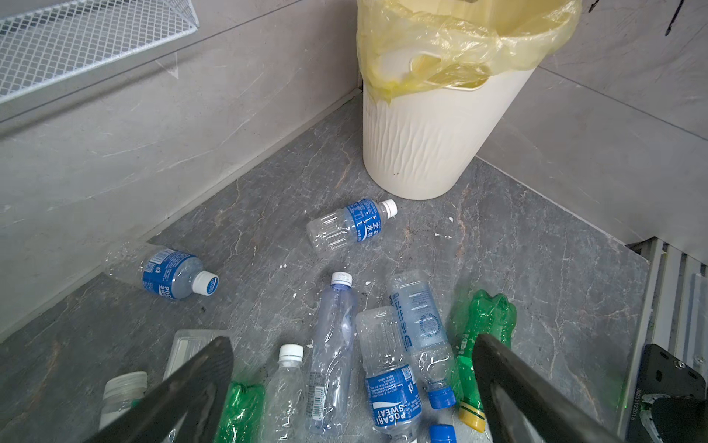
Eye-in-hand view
<question>So, are my fingers currently left of the blue cap @ (441, 397)?</question>
<answer>yes</answer>
<question>Considering only straight-line distance, is the blue-labelled bottle @ (352, 223) more than 0.6 metres from the gripper's fingertips?</question>
<answer>no</answer>
<question>In the camera frame, which vertical direction should the end effector take to move away from the blue cap @ (441, 397): up or down?</question>
<answer>up</answer>
<question>To line the gripper up with the green bottle @ (492, 312) along the image's horizontal axis, should it move left or right?</question>
<answer>right</answer>
